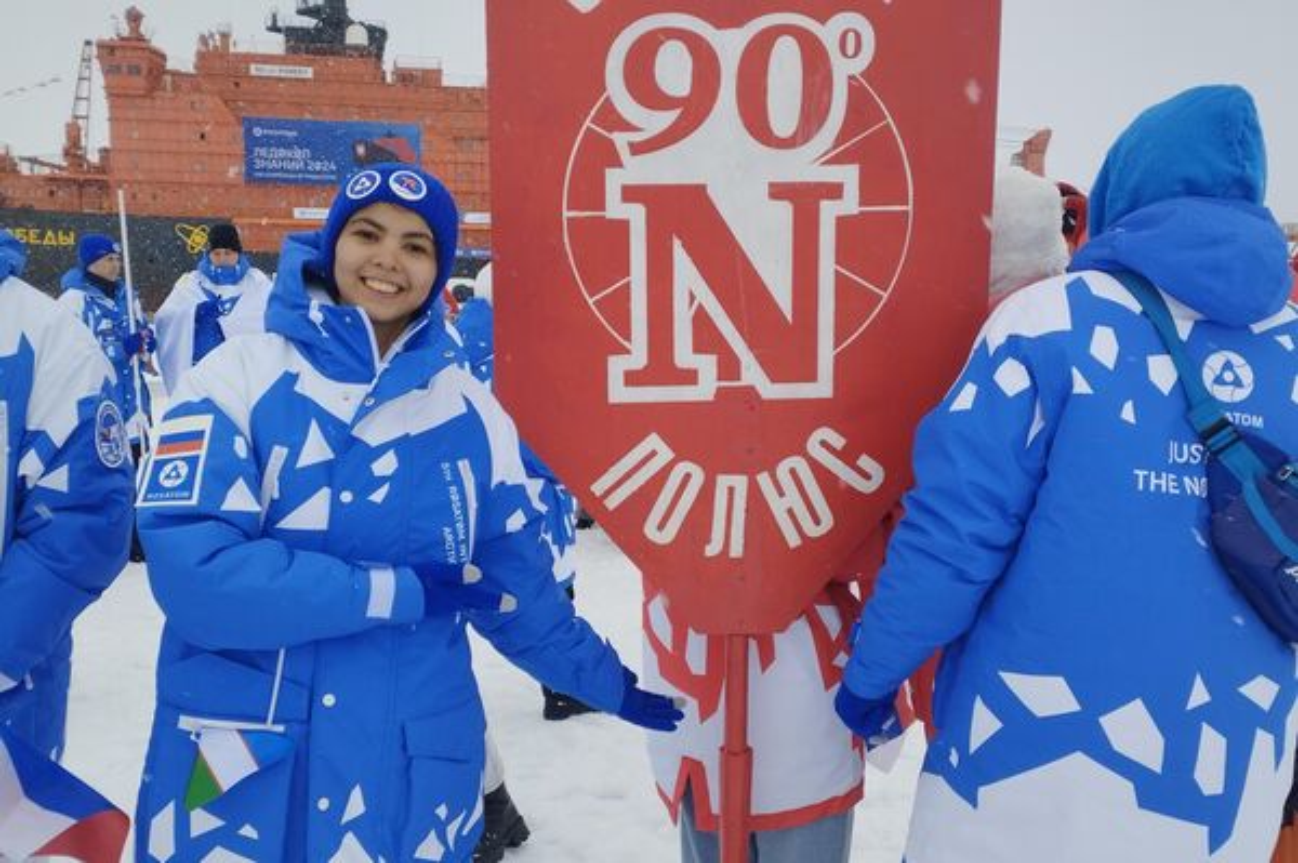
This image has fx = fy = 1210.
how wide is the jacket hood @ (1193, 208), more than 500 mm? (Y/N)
N
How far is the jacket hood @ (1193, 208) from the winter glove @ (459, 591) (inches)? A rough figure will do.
About 47 in, straight-line.
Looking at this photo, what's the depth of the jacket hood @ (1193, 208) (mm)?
It's 1681 mm away.
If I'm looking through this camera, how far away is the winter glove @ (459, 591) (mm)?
Close to 1843 mm.
